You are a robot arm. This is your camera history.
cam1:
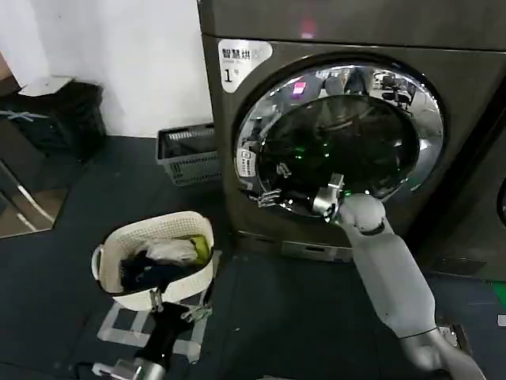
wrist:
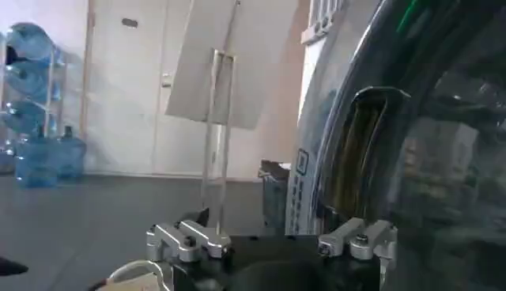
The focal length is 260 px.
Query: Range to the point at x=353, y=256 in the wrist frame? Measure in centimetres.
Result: Roughly 13.2 cm.
